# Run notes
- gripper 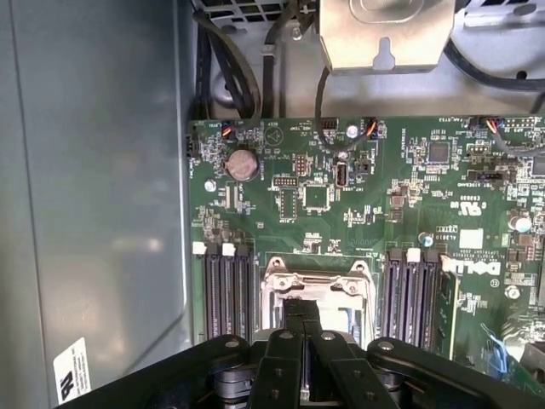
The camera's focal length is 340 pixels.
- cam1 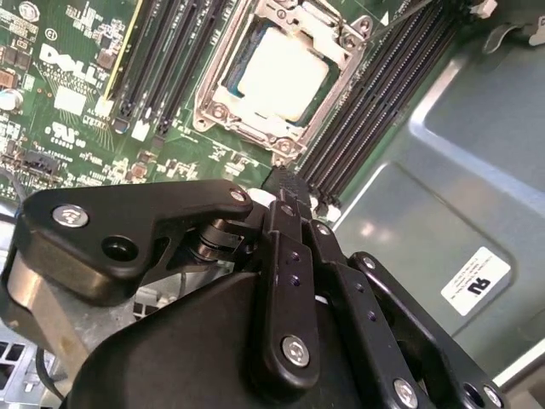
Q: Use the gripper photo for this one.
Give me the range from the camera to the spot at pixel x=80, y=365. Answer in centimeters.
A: 14.0 cm.
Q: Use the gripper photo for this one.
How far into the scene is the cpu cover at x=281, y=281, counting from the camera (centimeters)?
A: 22.6 cm.
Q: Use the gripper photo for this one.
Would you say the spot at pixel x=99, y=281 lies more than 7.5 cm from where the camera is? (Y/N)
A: Y.
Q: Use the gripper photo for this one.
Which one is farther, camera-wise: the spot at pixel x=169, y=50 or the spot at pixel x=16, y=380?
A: The spot at pixel x=169, y=50.
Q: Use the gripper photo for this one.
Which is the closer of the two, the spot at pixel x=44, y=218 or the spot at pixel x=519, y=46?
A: The spot at pixel x=44, y=218.
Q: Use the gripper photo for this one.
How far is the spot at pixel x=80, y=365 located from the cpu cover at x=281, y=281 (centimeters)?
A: 12.3 cm.
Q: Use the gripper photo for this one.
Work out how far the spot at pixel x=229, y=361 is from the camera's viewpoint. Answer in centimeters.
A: 10.5 cm.
